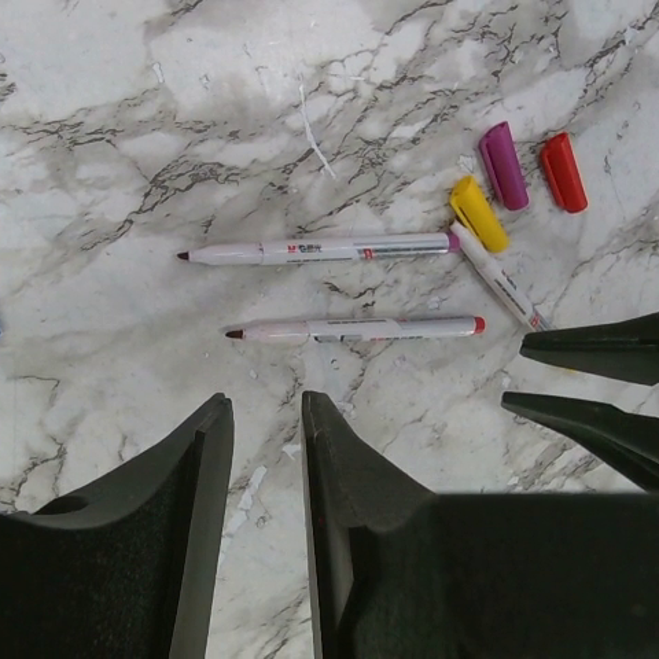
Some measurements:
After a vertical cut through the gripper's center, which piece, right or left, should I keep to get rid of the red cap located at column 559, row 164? left
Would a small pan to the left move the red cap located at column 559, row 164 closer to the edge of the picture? yes
